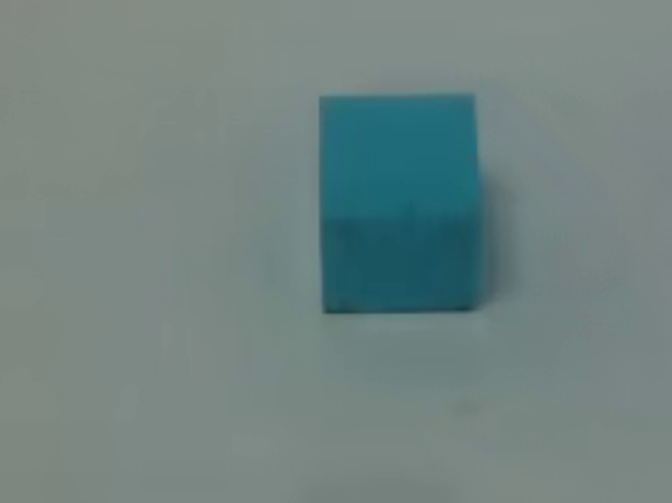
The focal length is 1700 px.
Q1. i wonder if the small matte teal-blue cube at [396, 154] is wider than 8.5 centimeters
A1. no

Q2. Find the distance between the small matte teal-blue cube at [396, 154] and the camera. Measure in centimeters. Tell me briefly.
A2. The camera is separated from the small matte teal-blue cube at [396, 154] by 40.3 centimeters.

